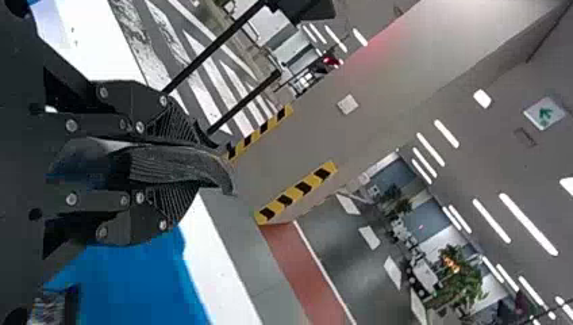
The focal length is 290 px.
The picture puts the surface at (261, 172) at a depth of 2.50 m.
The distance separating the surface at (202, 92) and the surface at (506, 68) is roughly 3.01 m.
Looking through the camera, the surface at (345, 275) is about 3.66 m away.
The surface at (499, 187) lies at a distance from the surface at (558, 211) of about 1.39 m.
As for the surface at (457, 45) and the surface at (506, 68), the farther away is the surface at (506, 68).
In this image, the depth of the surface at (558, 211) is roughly 4.01 m.
